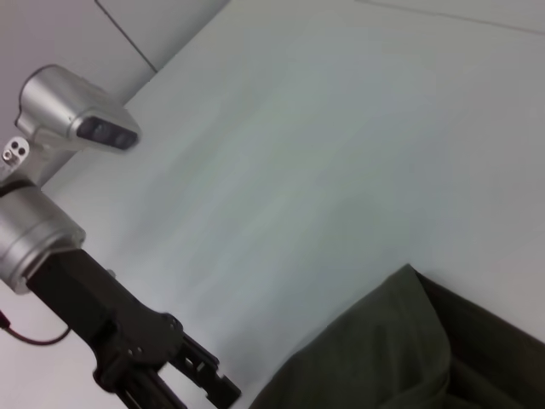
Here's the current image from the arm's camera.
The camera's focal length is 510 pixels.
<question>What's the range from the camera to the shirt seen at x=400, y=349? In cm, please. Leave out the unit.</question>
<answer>34.2</answer>
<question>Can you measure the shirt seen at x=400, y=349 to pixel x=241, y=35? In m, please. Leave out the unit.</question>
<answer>0.536</answer>
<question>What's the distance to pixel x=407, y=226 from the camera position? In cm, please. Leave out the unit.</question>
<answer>41.1</answer>
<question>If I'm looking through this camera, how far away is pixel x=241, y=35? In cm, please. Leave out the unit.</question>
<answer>73.7</answer>
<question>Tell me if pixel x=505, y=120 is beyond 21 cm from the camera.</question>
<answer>Yes.</answer>
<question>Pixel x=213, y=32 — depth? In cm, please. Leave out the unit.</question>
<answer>78.7</answer>
